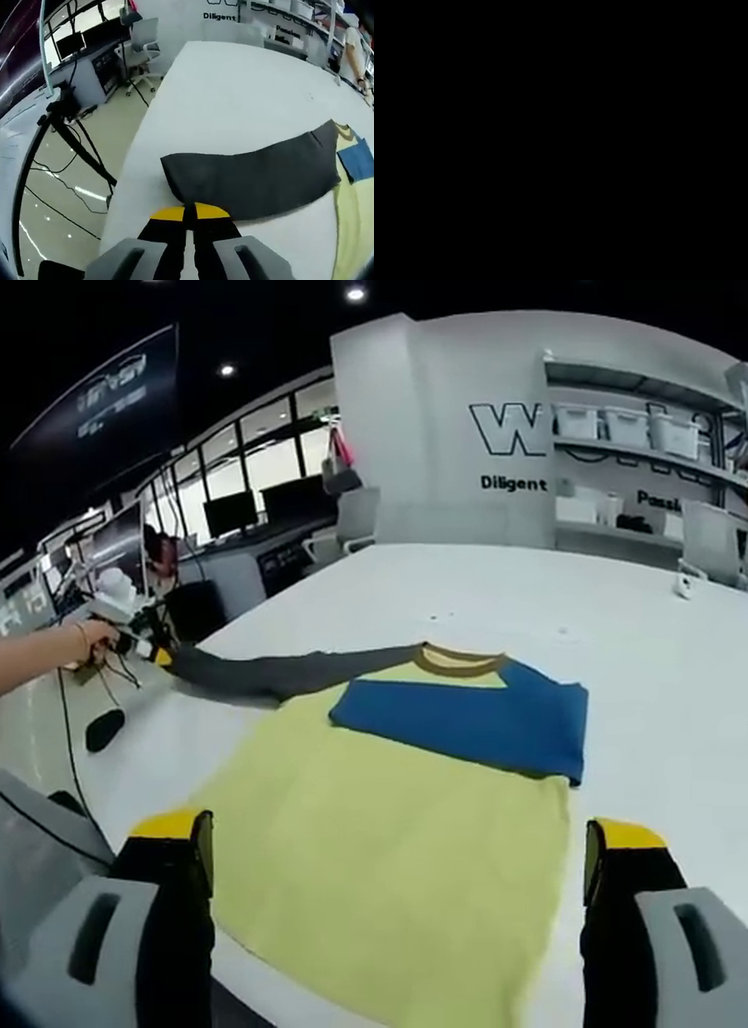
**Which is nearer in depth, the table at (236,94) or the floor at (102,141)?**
the table

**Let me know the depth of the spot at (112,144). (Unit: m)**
1.25 m

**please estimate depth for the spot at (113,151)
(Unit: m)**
1.20 m

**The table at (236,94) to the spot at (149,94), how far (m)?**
1.62 m

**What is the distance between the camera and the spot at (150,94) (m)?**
1.72 m

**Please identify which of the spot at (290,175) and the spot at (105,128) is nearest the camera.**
the spot at (290,175)

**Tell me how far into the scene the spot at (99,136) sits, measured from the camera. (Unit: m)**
1.33 m

